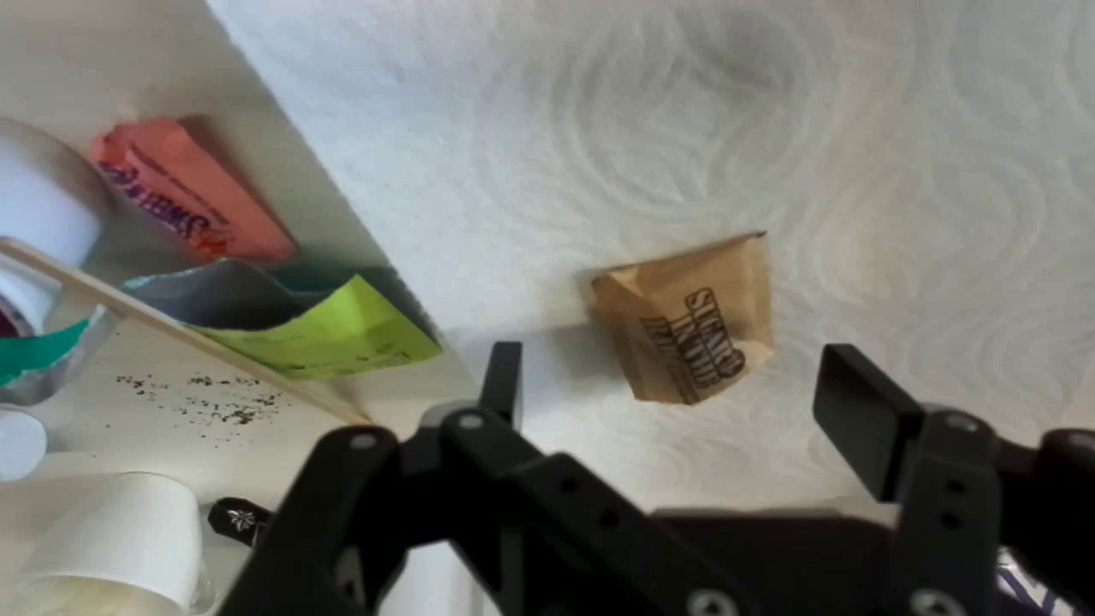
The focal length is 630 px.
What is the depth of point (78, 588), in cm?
25.8
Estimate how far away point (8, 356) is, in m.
0.136
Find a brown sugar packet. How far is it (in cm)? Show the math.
Location: (692, 320)
Edge pixels: (613, 346), (770, 306)
Span in pixels = √((770 − 613)² + (346 − 306)²) = 162 px
Actual span ≈ 4.4 cm
Distance = focal length × actual span / span in pixels = 630 × 4.4 / 162 = 17.1 cm
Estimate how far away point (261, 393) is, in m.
0.227
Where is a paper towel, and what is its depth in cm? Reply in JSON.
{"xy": [666, 128], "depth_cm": 13.7}
